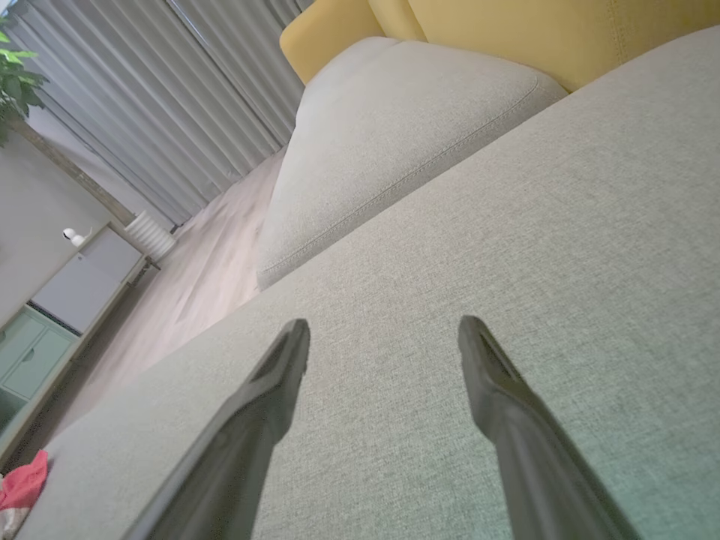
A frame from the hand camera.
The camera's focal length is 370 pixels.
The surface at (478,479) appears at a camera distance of 0.5 ft.
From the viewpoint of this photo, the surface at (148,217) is 10.5 ft away.
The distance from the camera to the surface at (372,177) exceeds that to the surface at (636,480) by 1.5 ft.
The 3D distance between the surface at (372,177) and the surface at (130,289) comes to 10.5 ft.
